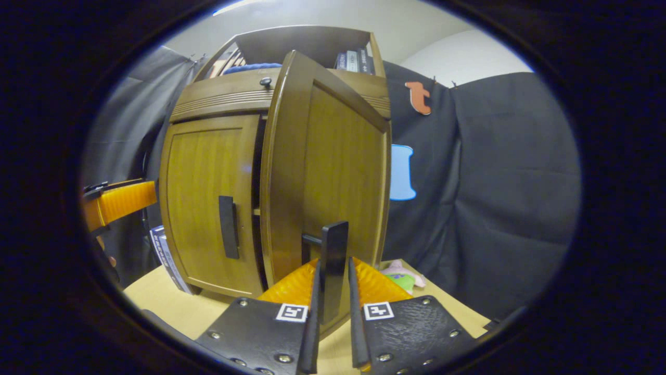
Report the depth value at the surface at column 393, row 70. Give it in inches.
about 28 in

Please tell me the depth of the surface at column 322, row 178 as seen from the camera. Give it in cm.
about 19 cm

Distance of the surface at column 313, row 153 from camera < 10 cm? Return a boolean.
false

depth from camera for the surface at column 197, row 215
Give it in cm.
about 27 cm

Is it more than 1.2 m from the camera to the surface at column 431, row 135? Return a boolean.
false

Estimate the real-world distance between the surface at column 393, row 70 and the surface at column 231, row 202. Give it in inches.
about 44 in

